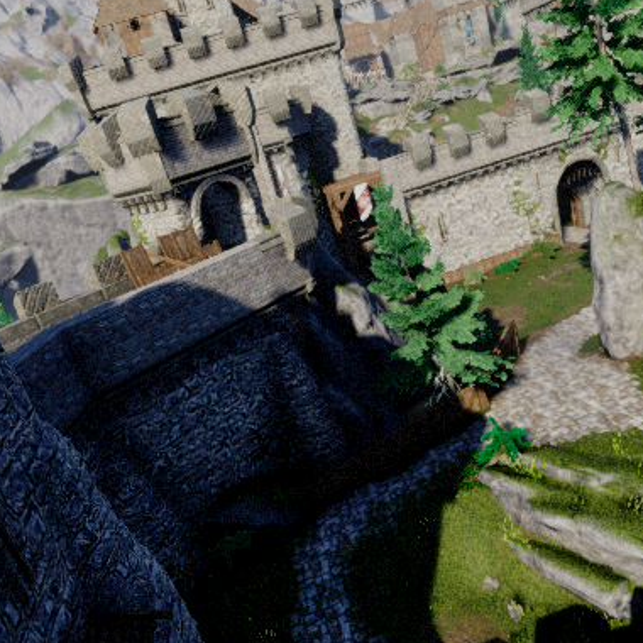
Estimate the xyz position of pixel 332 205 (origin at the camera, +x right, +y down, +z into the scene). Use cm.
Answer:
(90, -935, 4303)

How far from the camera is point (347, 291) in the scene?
26.2 metres

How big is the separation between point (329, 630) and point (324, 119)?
124ft

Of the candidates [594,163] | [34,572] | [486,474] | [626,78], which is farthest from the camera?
[594,163]

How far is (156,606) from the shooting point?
13.1m

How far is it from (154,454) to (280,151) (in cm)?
2667

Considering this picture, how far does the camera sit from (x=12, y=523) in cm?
973

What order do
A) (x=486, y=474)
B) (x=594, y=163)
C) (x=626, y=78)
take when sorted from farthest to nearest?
1. (x=594, y=163)
2. (x=626, y=78)
3. (x=486, y=474)

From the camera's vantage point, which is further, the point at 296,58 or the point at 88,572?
the point at 296,58

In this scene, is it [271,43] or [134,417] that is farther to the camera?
[271,43]

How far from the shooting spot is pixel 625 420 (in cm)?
1835

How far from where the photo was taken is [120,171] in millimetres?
25648

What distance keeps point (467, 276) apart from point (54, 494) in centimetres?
3573

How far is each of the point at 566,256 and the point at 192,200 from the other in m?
30.7

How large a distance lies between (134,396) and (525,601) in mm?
14308

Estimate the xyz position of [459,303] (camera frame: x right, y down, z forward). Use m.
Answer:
(5.51, -0.75, 21.61)

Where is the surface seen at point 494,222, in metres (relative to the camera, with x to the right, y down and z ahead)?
(13.97, -8.05, 43.43)

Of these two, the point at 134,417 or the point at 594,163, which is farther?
the point at 594,163

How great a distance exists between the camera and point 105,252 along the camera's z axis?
45.6m

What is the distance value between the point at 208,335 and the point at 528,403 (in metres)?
13.0

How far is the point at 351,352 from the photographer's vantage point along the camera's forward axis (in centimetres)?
2585

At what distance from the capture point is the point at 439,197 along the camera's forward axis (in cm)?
4181

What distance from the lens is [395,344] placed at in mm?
26687
